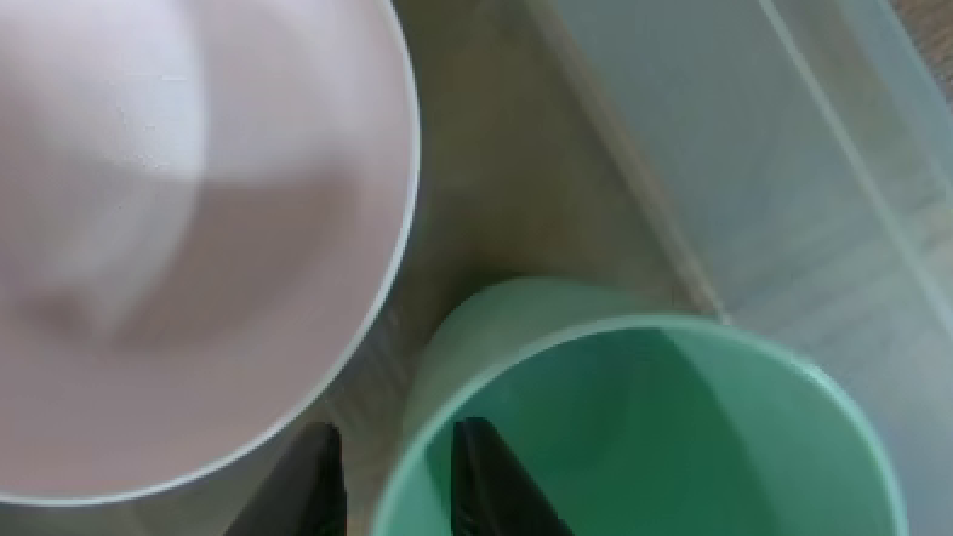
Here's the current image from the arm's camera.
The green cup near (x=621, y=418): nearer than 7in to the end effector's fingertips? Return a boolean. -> True
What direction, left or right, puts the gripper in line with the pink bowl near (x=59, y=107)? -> Left, no doubt.
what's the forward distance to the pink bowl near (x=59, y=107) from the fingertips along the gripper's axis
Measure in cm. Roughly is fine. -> 10cm or so.
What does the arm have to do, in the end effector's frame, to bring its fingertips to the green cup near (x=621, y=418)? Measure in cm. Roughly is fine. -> Shift 5cm right, 6cm down and 7cm forward.
